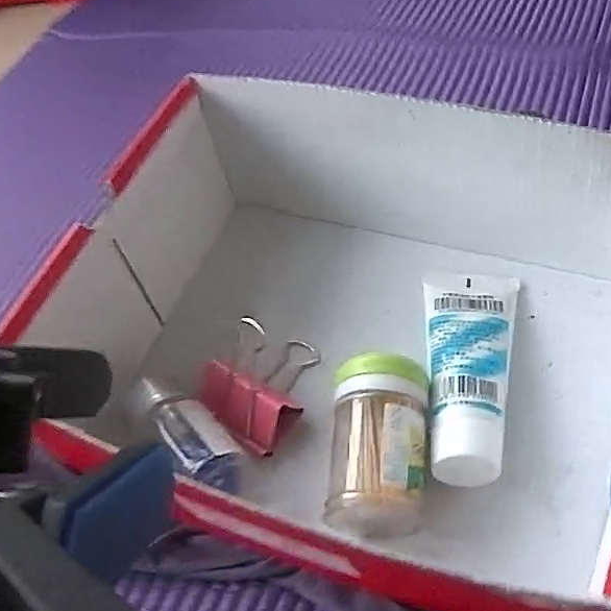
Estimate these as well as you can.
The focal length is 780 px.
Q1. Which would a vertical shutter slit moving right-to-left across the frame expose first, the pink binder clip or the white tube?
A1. the white tube

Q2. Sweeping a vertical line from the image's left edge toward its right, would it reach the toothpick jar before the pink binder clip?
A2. no

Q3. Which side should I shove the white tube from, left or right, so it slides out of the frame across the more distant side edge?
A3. right

